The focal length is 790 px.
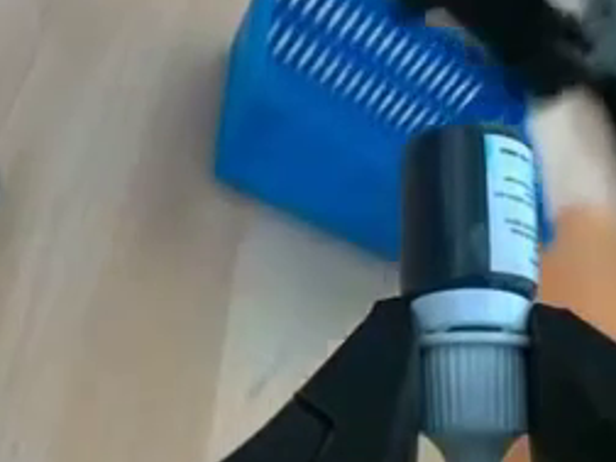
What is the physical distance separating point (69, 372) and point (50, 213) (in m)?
0.055

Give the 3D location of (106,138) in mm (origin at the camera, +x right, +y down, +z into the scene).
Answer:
(-73, -34, 298)

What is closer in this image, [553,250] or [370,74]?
[553,250]

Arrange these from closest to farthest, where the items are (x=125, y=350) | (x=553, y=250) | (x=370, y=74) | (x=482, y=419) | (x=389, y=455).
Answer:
(x=389, y=455) → (x=482, y=419) → (x=125, y=350) → (x=553, y=250) → (x=370, y=74)

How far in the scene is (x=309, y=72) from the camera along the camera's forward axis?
0.384m

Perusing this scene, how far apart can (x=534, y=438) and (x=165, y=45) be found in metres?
0.287

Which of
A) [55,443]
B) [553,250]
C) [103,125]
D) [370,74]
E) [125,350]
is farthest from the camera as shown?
[370,74]

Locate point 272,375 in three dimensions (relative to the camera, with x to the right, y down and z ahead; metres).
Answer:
(-0.012, 0.050, 0.283)

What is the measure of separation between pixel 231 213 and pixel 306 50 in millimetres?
106

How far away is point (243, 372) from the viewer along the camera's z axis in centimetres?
27.6

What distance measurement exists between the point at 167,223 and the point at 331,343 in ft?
0.253

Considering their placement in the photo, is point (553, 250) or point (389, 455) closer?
point (389, 455)

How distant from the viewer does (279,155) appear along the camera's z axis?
11.85 inches

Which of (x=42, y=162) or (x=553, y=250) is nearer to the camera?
(x=42, y=162)

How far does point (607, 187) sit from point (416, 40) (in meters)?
0.234

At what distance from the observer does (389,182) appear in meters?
0.306

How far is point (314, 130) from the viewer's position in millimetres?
288

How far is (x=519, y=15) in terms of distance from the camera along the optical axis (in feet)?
0.546

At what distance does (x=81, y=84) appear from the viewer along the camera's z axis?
0.305 metres

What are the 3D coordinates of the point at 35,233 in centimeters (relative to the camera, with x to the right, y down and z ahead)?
(-8.5, 0.0, 26.0)

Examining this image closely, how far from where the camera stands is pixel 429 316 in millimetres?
99

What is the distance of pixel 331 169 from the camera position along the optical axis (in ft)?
1.001
